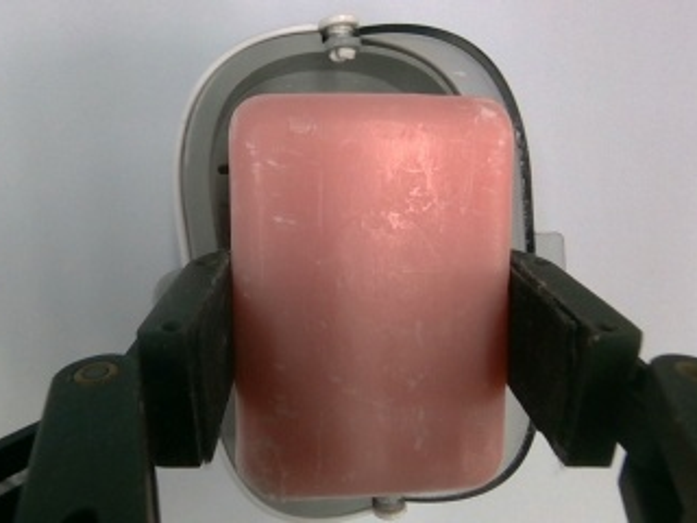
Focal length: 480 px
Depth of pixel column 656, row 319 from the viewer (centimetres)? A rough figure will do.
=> Looks like 19 centimetres.
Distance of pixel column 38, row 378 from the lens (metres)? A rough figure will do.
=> Somewhere near 0.16 metres.
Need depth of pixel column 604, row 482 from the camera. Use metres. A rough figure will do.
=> 0.20 metres.
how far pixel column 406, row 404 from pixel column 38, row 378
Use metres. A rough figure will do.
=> Estimated: 0.14 metres.
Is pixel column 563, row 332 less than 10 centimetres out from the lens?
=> Yes
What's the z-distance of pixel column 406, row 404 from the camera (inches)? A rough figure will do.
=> Close to 3 inches.
